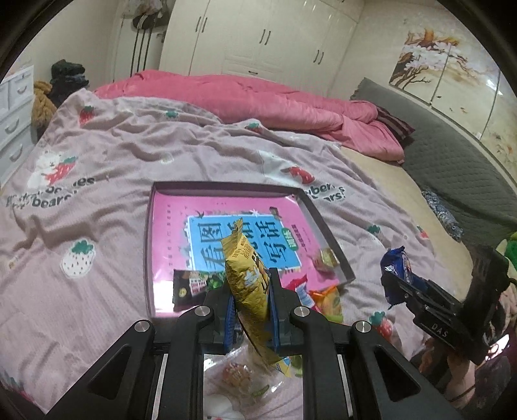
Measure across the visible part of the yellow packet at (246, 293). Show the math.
Physical size: about 1.8 cm
Opposite edges: (234, 297), (268, 287)
Apparent size = sqrt((268 - 234)^2 + (297 - 287)^2) = 35 px
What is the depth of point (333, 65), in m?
2.076
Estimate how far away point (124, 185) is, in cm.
30.4
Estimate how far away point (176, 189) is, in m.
0.330
